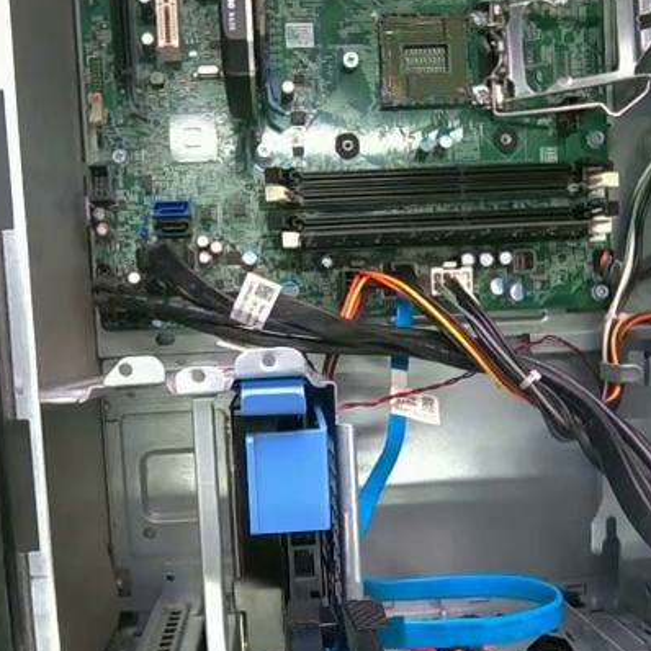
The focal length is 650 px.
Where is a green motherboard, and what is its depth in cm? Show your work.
Pixel: (370, 69)
Opposite edges: (85, 145), (606, 145)
Apparent size = 606 - 85 = 521 px
Actual size ≈ 24.3 cm
Depth = focal length × actual size / apparent size = 650 × 24.3 / 521 = 30.3 cm
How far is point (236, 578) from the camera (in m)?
0.173
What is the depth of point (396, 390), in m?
0.263
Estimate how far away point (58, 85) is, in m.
0.258
